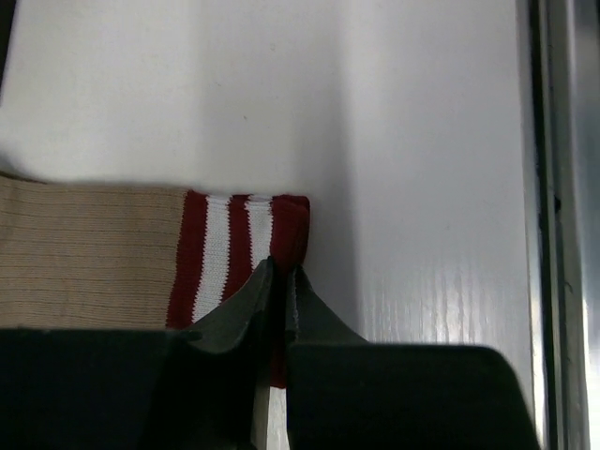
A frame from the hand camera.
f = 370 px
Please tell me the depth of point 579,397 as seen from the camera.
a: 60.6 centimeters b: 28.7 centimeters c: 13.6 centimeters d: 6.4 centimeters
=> c
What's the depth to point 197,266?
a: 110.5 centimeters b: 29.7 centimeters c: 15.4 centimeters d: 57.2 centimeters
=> c
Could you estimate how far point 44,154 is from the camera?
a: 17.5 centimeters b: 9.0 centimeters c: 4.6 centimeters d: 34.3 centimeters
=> a
